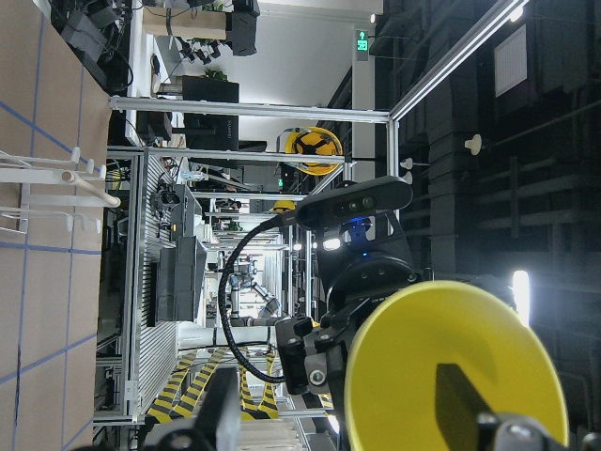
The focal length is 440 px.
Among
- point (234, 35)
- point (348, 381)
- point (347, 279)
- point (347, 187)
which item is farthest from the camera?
point (234, 35)

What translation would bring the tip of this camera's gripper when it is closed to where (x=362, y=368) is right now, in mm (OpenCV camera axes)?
(12, 2, 23)

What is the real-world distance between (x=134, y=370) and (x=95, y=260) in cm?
63.6

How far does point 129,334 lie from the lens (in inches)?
66.59

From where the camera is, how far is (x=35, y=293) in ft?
2.920

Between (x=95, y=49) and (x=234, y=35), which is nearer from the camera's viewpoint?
(x=95, y=49)

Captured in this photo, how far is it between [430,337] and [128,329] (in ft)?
5.606

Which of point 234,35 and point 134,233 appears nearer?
point 134,233

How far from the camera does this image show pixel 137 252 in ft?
5.752

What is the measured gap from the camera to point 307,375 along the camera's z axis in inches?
8.65

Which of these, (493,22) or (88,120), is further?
(88,120)

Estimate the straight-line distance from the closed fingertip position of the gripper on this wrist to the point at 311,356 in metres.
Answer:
0.062

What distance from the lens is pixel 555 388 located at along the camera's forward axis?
0.548 ft

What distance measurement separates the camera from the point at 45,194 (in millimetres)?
836

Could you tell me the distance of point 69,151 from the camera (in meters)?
1.043

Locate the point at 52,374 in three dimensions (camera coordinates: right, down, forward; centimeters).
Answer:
(-55.7, 32.7, 96.4)

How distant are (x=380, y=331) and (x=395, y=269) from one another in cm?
11.2

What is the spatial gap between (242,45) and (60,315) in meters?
1.597

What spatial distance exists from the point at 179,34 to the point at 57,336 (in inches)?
62.69

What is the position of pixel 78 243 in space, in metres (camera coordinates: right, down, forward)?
(-0.574, 0.042, 1.113)

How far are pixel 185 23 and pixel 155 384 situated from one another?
1.669 meters

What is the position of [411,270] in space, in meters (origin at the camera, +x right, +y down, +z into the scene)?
(0.073, 0.029, 0.294)

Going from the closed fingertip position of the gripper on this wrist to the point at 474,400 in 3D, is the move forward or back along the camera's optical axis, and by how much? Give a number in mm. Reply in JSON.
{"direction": "back", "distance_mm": 36}

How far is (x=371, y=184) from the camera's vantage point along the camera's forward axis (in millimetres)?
314

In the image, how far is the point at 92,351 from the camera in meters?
1.213

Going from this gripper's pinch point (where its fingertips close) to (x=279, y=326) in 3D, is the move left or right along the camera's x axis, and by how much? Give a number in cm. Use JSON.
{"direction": "left", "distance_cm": 2.7}

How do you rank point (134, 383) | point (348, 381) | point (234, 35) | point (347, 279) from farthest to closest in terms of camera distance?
point (234, 35)
point (134, 383)
point (347, 279)
point (348, 381)
